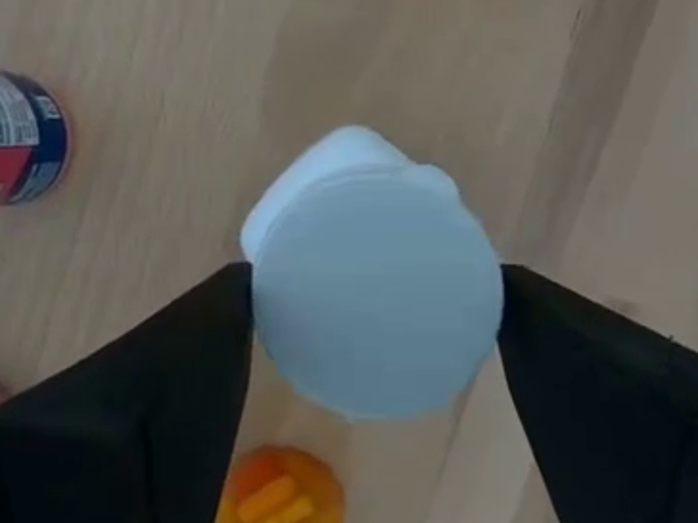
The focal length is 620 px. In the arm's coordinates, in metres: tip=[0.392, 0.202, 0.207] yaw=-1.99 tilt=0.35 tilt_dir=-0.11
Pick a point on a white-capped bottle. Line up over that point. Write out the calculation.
White-capped bottle: pixel (374, 290)
Spot straight below the gripper: (385, 298)
Gap right in the image: about -0.001 m
Gap up in the image: about 0.004 m
Image right, in the arm's axes = (cos(yaw), sin(yaw)) = (cos(-1.99), sin(-1.99)) = (-0.407, -0.913)
Image up, in the arm's axes = (-sin(yaw), cos(yaw)) = (0.913, -0.407)
Move = gap right * image right + gap up * image up = -0.001 * (-0.407, -0.913) + 0.004 * (0.913, -0.407) = (0.004, -0.001) m
Target = tip + move = (0.392, 0.202) + (0.004, -0.001) = (0.396, 0.201) m
Distance to move = sqrt(0.004^2 + (-0.001)^2) = 0.004 m
Lined up already (within 0.02 m)? 0.004 < 0.02, so yes
